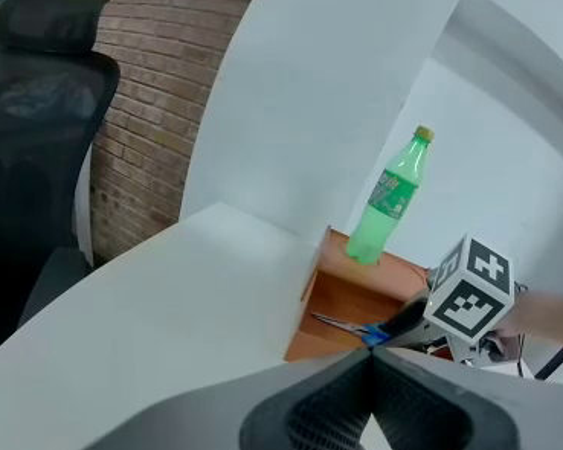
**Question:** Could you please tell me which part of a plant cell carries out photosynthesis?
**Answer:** The chloroplast

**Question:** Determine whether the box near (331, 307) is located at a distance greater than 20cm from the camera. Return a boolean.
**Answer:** True

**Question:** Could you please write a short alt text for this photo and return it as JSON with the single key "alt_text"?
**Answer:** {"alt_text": "A wide-angle view of a white table with a green bottle standing on a wooden box, beside a cube with black and white markers."}

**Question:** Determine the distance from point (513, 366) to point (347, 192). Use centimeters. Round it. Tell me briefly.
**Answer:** Roughly 53cm in a straight line.

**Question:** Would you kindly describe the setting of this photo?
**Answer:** It is an indoor space with a white table, white walls and a section of brick wall.

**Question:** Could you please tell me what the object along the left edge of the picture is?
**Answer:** It is a black office chair.

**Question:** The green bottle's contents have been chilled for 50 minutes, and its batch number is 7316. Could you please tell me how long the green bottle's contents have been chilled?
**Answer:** 50 minutes

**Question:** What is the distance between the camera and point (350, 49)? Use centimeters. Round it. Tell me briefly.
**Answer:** It's about 39cm away.

